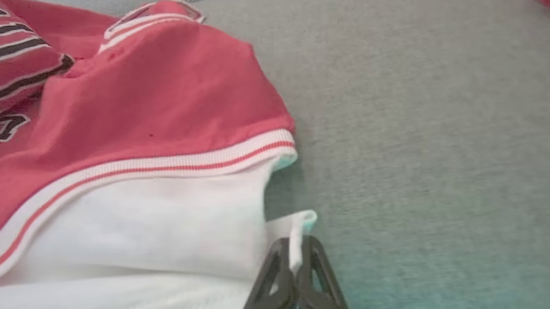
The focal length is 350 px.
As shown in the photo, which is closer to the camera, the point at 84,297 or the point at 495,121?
the point at 84,297

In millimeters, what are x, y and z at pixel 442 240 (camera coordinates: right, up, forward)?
(55, -28, 111)

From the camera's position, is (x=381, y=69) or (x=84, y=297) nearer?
(x=84, y=297)

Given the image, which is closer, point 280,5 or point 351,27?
point 351,27

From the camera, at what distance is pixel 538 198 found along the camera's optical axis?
0.376 ft

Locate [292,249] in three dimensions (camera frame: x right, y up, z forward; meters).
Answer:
(0.005, -0.026, 0.094)

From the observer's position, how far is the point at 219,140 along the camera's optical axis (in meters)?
0.145

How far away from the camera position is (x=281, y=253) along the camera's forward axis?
9.2 cm

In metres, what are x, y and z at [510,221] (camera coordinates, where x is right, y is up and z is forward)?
(0.078, -0.022, 0.111)

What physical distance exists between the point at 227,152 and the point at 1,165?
101mm

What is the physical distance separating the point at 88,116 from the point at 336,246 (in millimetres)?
114

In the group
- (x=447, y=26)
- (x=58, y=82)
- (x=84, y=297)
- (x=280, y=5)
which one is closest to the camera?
(x=84, y=297)

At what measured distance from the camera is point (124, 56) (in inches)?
6.12

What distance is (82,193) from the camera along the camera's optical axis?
0.430 feet

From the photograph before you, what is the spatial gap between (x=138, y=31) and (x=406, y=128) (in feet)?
0.413

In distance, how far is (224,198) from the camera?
120 millimetres

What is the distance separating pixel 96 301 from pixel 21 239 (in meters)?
0.047

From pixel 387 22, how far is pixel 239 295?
0.602 ft

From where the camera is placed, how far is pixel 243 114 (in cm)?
15.0

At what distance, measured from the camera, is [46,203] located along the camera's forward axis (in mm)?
132

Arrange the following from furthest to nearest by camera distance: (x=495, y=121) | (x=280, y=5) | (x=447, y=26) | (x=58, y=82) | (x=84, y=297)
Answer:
(x=280, y=5) → (x=447, y=26) → (x=58, y=82) → (x=495, y=121) → (x=84, y=297)

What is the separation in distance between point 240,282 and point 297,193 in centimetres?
4.5

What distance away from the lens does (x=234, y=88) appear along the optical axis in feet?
0.498
